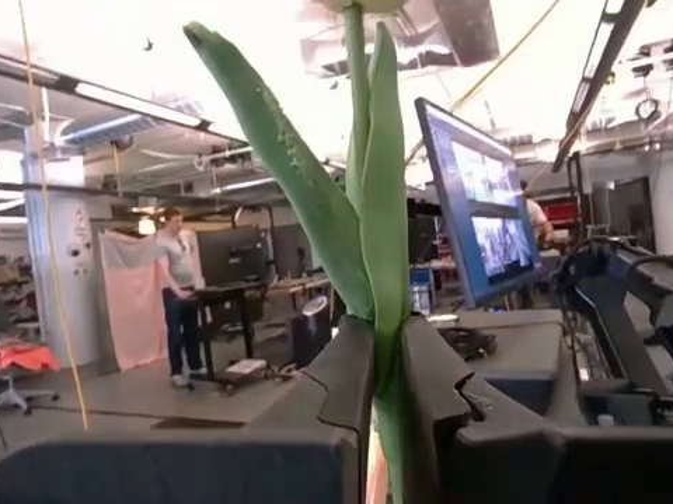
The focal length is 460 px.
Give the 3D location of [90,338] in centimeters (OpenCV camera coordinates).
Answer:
(-303.7, 106.5, 553.4)

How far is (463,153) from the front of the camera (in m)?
1.010

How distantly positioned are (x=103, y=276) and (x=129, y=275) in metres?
0.347

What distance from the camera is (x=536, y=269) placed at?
129.0 centimetres

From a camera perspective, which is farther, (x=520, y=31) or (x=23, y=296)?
(x=23, y=296)

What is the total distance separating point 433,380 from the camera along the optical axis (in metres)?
0.072

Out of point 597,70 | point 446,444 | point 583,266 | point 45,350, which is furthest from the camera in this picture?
point 45,350

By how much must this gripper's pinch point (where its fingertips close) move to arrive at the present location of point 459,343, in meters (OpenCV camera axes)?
(0.249, 0.174, 0.850)

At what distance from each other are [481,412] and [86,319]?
6330mm

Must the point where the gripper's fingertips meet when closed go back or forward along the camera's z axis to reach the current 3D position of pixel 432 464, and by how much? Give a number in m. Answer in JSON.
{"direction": "back", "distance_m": 0.046}

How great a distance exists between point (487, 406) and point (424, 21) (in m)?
4.074

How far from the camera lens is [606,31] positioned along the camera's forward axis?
9.087 feet

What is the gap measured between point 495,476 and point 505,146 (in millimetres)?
1452

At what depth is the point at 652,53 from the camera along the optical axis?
4.276 meters

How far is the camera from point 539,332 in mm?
1050

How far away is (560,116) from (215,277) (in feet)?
13.351

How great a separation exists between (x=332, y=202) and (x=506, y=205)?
1.203 m

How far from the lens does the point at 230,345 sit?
537.3 centimetres

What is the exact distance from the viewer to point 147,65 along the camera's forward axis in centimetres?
351.5

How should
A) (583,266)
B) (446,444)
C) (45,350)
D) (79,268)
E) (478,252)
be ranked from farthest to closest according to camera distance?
1. (79,268)
2. (45,350)
3. (478,252)
4. (583,266)
5. (446,444)

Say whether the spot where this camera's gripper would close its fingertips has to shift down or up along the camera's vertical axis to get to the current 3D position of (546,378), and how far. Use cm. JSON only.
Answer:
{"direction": "down", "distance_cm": 20.4}

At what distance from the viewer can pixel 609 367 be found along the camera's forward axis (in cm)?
57.9

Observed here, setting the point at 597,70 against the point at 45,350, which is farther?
the point at 45,350

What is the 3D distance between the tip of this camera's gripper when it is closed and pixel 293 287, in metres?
5.040

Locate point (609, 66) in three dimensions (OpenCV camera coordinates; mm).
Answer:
(1935, -1319, 3217)

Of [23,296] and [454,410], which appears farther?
[23,296]

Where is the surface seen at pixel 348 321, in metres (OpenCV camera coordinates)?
(0.003, 0.015, 0.100)
